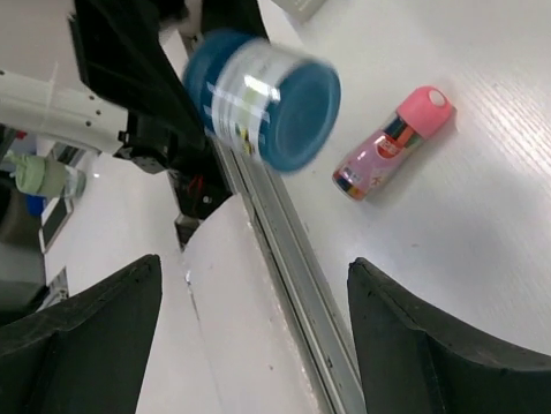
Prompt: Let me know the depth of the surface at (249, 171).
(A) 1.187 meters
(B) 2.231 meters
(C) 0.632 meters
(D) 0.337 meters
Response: (C)

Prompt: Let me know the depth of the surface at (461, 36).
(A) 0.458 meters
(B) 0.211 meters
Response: (A)

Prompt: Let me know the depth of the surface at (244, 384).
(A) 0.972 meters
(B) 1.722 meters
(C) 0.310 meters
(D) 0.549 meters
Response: (D)

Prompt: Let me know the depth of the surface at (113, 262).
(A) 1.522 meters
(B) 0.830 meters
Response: (B)

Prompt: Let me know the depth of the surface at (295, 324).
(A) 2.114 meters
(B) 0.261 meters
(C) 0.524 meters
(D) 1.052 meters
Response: (C)

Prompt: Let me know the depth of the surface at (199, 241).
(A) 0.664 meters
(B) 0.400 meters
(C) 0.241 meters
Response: (A)

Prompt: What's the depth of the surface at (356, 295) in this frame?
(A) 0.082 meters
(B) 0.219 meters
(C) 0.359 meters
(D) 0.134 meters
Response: (D)

